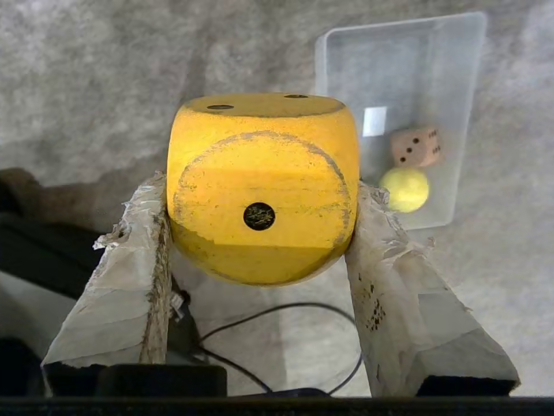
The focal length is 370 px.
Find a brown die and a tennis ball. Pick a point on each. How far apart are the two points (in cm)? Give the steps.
Brown die: pixel (415, 146), depth: about 49.3 cm
Tennis ball: pixel (404, 188), depth: about 51.6 cm
Difference in the image plane: about 5.5 cm
Depth difference = 51.6 - 49.3 = 2.3 cm
Total distance = sqrt(difference in the image plane^2 + depth difference^2) = sqrt(5.5^2 + 2.3^2) = 6.0 cm
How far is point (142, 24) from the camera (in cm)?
46.7
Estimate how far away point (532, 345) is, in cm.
73.0
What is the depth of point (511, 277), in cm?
65.7
